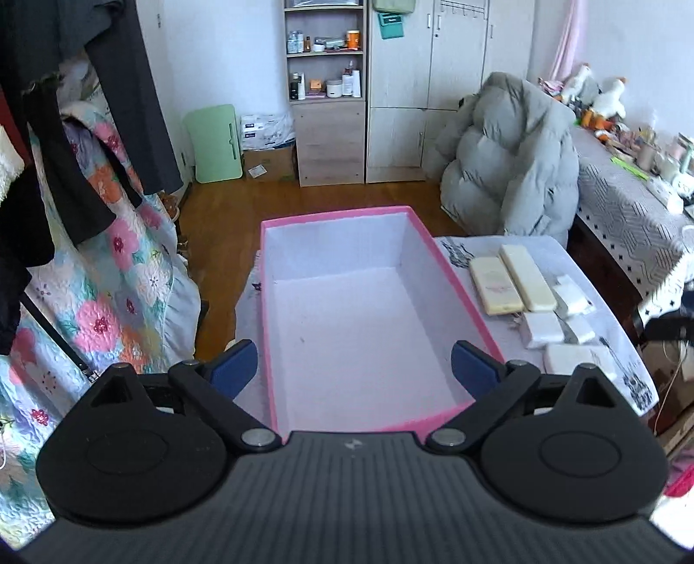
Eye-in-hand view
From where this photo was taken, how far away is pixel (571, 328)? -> 0.38 metres
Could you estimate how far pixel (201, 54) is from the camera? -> 1.66 metres
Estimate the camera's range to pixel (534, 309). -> 0.40 metres
